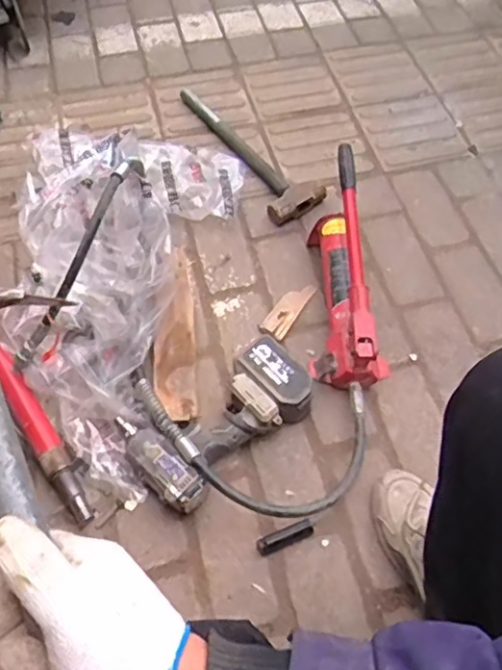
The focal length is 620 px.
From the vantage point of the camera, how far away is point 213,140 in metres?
1.223

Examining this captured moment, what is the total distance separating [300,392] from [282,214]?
368mm

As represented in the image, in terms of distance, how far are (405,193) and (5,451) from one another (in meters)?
0.986

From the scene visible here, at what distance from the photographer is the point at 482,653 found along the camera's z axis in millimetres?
361

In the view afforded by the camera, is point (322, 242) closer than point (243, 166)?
Yes

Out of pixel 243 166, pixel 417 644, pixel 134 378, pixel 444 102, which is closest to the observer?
pixel 417 644

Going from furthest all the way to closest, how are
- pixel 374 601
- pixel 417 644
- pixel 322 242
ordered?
pixel 322 242 → pixel 374 601 → pixel 417 644

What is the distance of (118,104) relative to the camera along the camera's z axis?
1.273m

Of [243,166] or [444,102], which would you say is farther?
[444,102]

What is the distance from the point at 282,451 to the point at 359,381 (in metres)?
0.151

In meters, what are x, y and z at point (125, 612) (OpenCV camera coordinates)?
(-0.067, 0.147, 0.348)

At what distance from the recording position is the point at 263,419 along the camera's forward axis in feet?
2.917

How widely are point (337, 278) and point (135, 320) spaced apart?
321 mm

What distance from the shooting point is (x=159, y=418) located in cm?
87.6

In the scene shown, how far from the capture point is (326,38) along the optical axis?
1.410m

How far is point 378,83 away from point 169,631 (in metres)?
1.264

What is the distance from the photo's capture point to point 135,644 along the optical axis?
1.098 ft

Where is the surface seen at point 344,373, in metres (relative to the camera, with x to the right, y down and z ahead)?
(0.137, 0.056, 0.918)

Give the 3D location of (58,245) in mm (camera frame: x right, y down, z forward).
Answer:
(-313, -145, 1006)

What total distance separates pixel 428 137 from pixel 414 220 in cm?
24.0

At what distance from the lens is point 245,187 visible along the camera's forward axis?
1.154m

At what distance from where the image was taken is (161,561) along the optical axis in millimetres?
837

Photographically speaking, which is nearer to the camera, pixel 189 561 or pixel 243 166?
pixel 189 561
